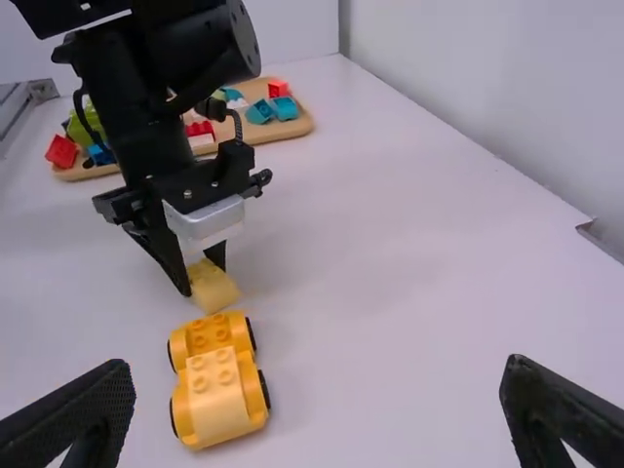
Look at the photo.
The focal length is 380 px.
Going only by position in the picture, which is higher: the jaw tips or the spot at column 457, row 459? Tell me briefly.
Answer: In the picture, the jaw tips appear higher than the spot at column 457, row 459.
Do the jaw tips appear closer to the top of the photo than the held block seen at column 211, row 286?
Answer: No.
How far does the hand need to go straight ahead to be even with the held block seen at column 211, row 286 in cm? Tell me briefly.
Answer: 20.6 cm along the approach axis.
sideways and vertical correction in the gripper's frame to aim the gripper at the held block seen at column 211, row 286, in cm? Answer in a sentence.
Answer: Go 8.9 cm left and 10.7 cm down.
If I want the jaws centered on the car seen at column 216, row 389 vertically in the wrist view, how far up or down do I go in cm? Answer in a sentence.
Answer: Moving 11.0 cm down aligns it.
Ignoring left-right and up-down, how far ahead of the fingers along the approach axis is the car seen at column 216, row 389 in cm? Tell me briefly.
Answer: Close to 9.7 cm.
